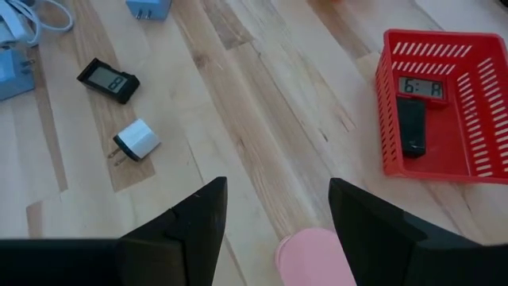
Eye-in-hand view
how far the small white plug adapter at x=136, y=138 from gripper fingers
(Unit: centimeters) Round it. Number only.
20
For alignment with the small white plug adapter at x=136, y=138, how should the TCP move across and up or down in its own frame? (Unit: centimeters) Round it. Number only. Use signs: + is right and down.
-13, 3
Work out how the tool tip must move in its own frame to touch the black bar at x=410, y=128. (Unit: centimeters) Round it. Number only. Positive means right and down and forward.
15, 2, 16
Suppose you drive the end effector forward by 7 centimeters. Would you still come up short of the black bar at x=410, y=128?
Yes.
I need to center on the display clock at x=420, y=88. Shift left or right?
right
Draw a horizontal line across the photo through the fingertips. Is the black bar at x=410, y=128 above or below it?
Above.
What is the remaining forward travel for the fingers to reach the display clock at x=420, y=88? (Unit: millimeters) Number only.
191
